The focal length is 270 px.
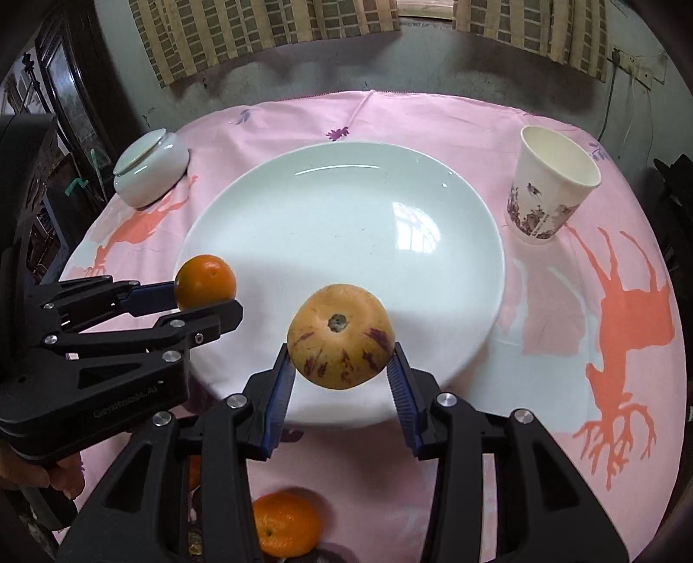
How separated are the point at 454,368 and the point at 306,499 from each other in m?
0.123

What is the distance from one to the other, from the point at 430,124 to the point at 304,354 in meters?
0.322

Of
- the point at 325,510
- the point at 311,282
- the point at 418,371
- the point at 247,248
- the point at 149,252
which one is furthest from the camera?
the point at 149,252

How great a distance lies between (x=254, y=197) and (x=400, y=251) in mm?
155

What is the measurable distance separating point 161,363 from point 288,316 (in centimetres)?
11.9

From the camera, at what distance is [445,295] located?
17.5 cm

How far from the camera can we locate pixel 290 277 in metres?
0.206

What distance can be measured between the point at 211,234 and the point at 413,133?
0.838ft

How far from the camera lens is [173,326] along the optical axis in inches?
3.92

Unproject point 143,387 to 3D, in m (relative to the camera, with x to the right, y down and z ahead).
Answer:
(-0.064, 0.033, 0.062)

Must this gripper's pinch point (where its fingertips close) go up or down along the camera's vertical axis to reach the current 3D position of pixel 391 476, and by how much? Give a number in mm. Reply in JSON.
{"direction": "down", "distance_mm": 80}

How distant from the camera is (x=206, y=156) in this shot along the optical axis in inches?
13.43

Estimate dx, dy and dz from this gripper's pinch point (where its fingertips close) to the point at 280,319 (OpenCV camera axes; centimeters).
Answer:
(-4.7, -1.0, 5.9)

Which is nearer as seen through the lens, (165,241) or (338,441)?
(338,441)

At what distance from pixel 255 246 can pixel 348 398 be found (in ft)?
0.509

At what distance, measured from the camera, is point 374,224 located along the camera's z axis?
0.219 meters

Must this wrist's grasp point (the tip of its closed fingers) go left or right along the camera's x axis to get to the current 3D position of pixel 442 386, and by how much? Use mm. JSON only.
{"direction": "right", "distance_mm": 48}

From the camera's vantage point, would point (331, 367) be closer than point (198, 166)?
Yes

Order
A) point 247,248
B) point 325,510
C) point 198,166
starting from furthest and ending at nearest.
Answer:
point 198,166 → point 247,248 → point 325,510

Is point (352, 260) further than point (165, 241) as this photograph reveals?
No

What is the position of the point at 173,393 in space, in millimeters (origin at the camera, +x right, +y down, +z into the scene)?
(-56, 36, 69)

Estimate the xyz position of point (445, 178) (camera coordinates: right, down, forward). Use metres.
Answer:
(0.088, -0.091, 0.206)

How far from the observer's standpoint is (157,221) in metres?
0.286

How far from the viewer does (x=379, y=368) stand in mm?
100

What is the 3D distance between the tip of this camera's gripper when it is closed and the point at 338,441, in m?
0.063

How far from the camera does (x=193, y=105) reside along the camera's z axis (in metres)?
0.824

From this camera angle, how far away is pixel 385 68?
24.88 inches
